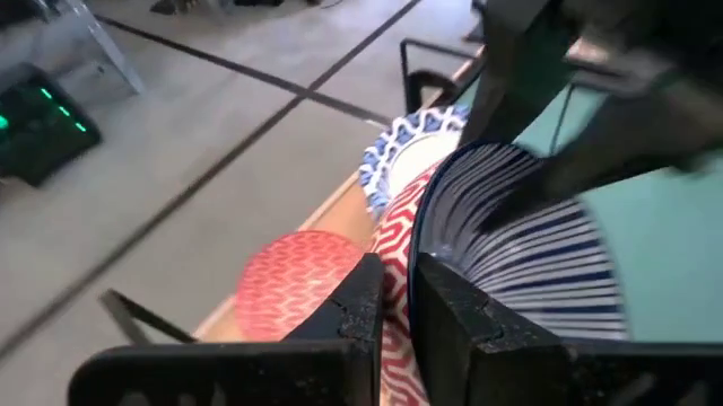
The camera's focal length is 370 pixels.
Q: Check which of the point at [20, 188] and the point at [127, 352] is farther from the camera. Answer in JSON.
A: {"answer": "point at [20, 188]"}
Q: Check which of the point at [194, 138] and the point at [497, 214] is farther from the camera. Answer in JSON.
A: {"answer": "point at [194, 138]"}
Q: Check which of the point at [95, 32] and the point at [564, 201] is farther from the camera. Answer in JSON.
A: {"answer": "point at [95, 32]"}
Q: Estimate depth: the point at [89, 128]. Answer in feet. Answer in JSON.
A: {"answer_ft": 7.1}
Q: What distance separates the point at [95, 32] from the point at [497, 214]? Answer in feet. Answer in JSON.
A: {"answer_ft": 9.3}
